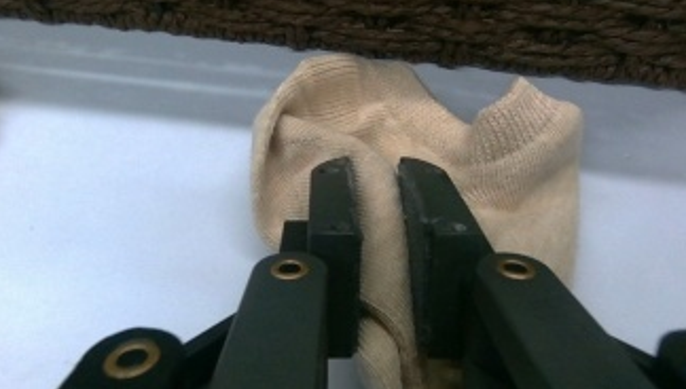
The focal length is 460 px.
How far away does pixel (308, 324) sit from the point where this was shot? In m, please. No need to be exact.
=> 0.06 metres
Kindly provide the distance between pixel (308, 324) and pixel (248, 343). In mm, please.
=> 8 millimetres
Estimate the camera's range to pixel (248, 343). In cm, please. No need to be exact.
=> 6 centimetres
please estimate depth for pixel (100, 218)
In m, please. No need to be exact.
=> 0.12 metres
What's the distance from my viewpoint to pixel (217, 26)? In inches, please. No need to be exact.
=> 6 inches
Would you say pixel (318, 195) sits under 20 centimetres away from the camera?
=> yep
